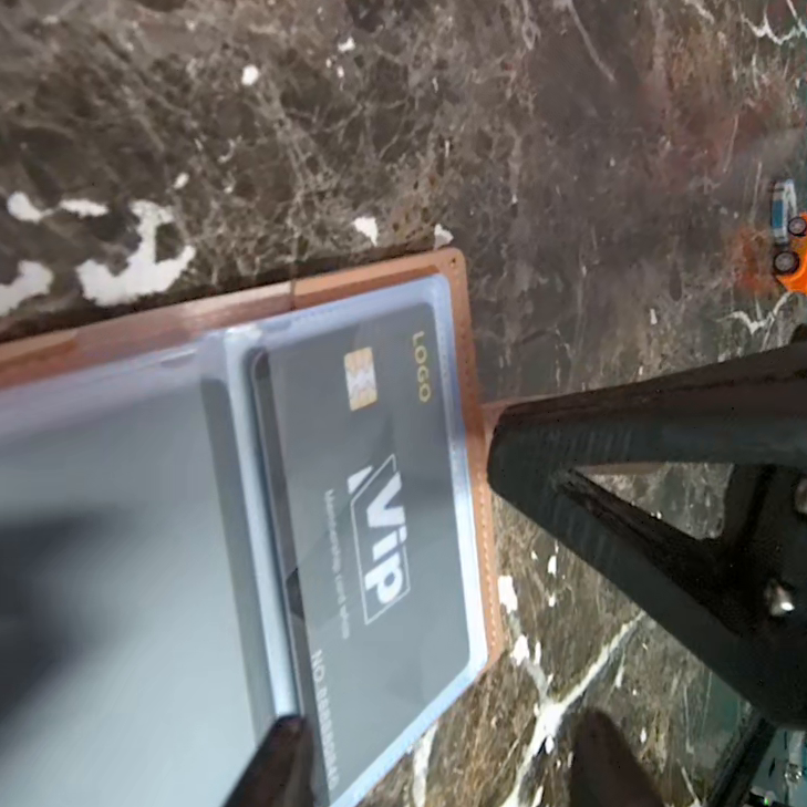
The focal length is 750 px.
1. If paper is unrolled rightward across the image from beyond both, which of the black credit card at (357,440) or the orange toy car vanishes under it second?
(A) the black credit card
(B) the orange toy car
B
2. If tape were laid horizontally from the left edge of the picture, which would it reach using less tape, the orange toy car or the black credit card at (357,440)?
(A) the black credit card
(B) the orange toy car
A
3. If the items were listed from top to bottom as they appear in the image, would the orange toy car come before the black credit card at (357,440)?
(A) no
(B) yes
B
